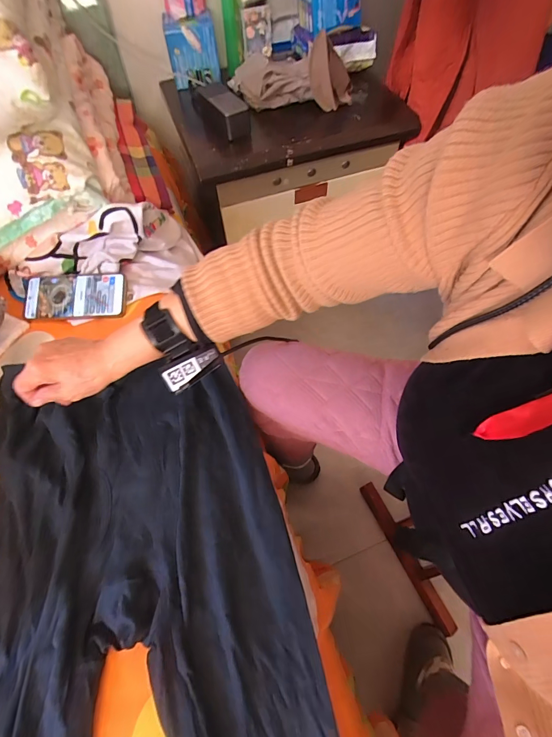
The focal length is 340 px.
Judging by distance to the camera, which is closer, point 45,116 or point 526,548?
point 526,548

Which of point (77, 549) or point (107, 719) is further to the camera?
point (77, 549)

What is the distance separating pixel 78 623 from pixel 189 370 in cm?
27.7

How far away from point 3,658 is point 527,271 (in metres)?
0.55

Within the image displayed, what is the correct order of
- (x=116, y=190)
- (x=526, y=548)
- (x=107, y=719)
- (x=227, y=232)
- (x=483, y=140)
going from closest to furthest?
(x=483, y=140) → (x=526, y=548) → (x=107, y=719) → (x=116, y=190) → (x=227, y=232)

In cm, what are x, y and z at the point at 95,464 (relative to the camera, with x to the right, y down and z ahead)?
(-22.4, 11.9, 42.8)

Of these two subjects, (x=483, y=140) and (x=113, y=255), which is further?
(x=113, y=255)

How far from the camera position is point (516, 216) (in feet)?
0.58

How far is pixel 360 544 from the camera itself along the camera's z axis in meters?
0.80

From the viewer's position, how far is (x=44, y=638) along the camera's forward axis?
336 mm

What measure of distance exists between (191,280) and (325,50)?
744 millimetres

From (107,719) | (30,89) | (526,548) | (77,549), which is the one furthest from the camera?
(30,89)

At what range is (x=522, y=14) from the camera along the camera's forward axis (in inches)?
24.52

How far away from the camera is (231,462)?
43.8 cm

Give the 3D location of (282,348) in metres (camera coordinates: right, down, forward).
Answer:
(0.009, -0.028, 0.483)

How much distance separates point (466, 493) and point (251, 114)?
800 mm

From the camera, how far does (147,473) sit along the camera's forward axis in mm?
419

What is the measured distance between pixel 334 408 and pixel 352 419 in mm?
29

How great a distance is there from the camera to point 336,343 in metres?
1.03

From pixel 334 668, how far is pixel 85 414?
0.42 metres

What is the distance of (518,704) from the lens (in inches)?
13.14

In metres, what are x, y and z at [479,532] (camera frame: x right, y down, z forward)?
(0.154, 0.124, 0.260)

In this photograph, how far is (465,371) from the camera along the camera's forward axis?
259mm
